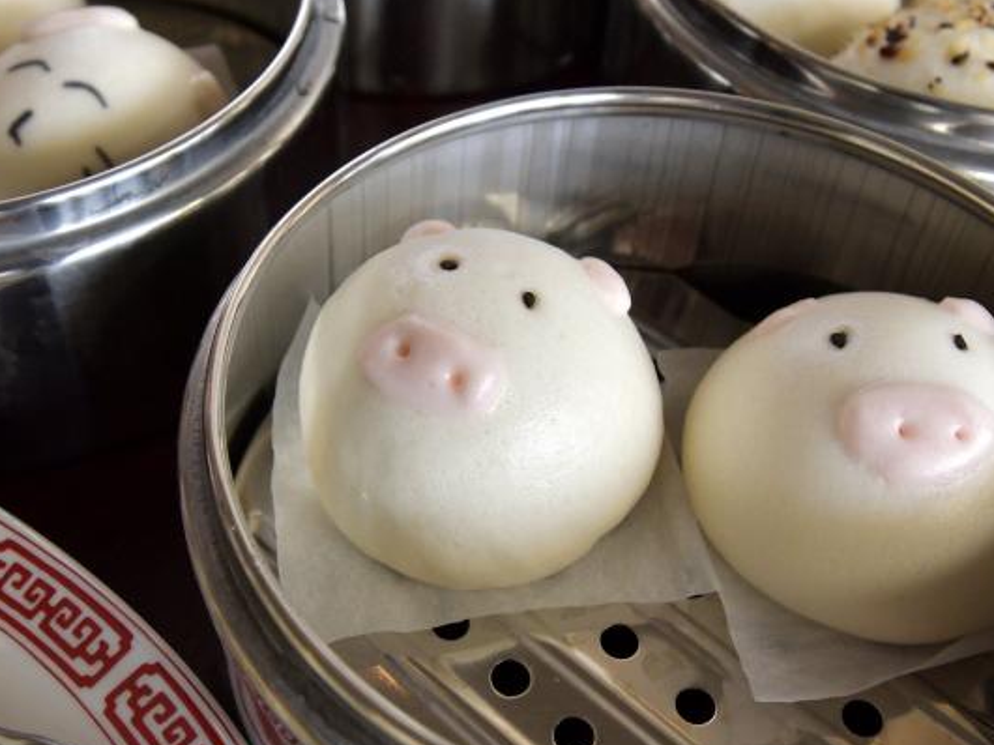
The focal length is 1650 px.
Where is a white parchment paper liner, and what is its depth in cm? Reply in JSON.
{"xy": [412, 605], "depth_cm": 29.8}
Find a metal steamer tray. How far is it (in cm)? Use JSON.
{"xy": [693, 699], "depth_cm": 29.5}
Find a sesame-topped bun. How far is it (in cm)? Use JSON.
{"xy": [976, 58], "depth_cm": 34.3}
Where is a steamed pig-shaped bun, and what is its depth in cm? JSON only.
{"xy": [882, 468], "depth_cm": 27.5}
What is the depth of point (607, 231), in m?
0.351
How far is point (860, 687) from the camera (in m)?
0.291
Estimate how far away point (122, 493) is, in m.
0.340
